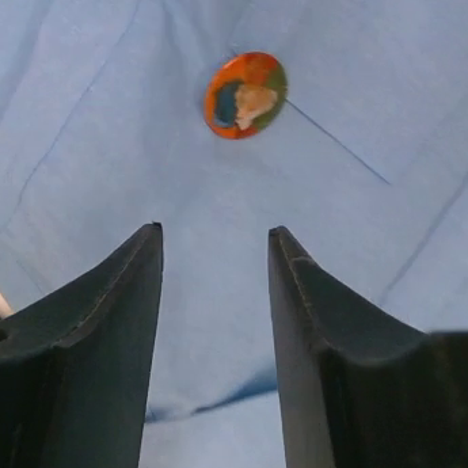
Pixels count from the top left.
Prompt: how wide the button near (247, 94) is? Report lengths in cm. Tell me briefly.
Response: The real width of the button near (247, 94) is roughly 5 centimetres.

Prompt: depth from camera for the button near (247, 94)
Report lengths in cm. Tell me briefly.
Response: Seen from the camera, the button near (247, 94) lies at a depth of 26 centimetres.

